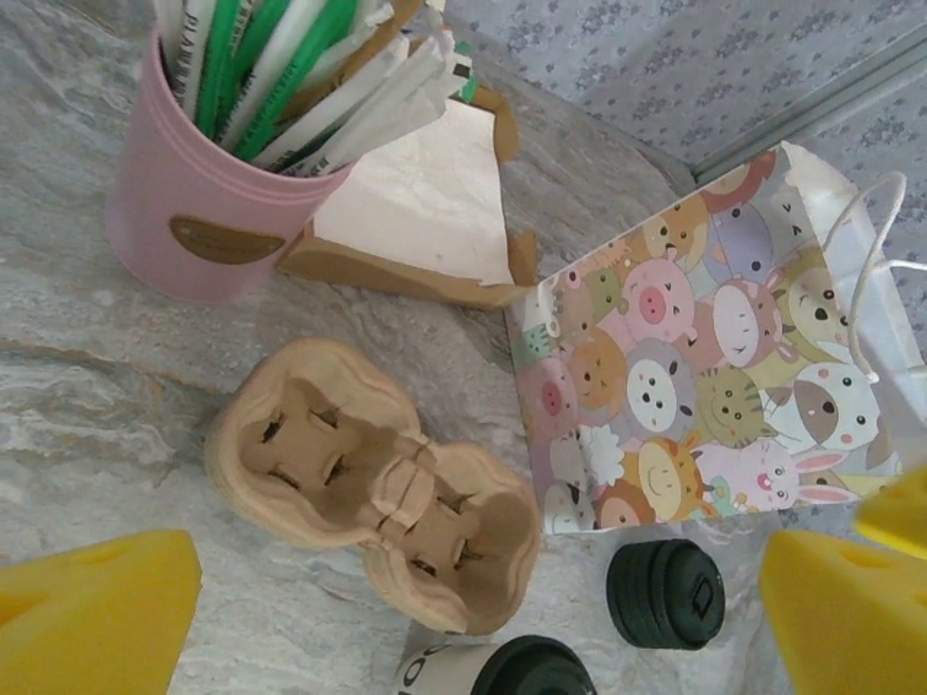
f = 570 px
> How close are the fingertips to the napkin box at column 422, row 203, distance-wise?
[A] 411 millimeters
[B] 256 millimeters
[A] 411 millimeters
